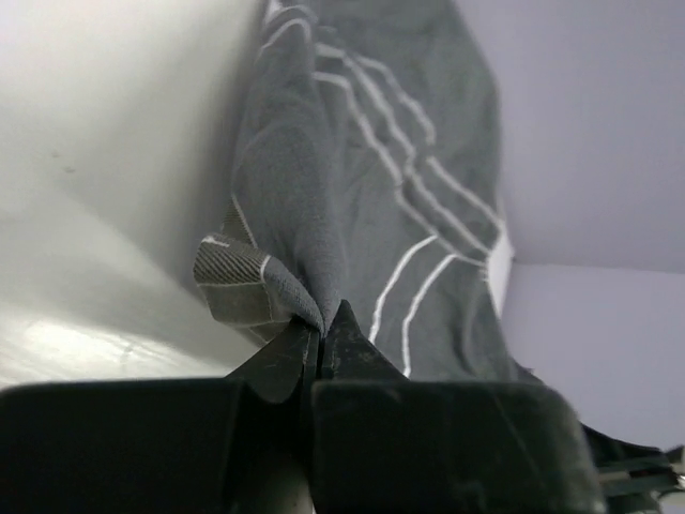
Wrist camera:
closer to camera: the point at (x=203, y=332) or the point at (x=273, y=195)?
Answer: The point at (x=273, y=195).
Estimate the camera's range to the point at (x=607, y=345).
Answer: Roughly 77.2 centimeters.
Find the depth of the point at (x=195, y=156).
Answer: Roughly 21.3 centimeters.
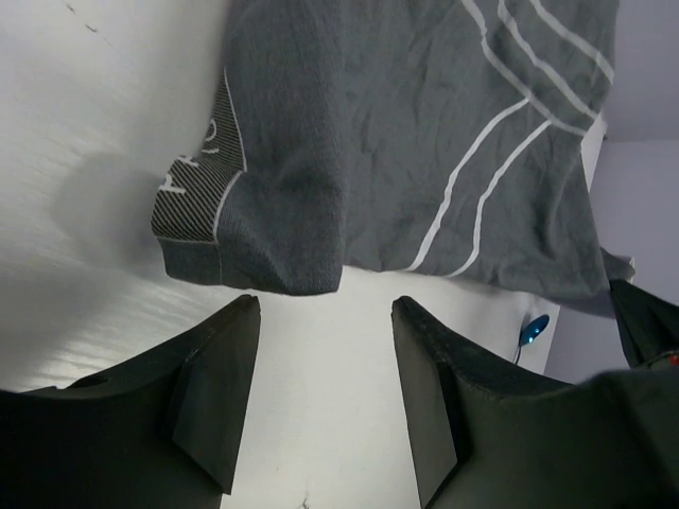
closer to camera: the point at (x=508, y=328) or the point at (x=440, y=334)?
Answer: The point at (x=440, y=334).
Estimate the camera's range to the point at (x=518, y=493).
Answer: Roughly 5.6 centimeters.
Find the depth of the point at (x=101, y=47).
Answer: Roughly 13.2 centimeters.
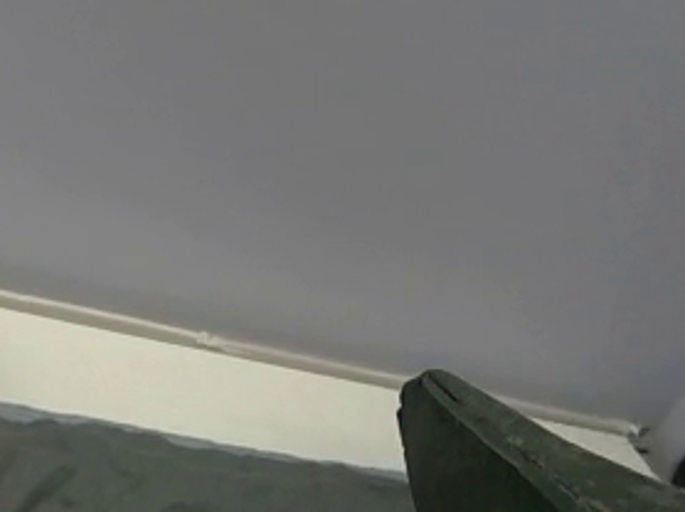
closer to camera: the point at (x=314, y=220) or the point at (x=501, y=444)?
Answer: The point at (x=501, y=444).
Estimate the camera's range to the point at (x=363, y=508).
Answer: Roughly 75.4 centimeters.
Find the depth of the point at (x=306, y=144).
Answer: Roughly 79.4 centimeters.
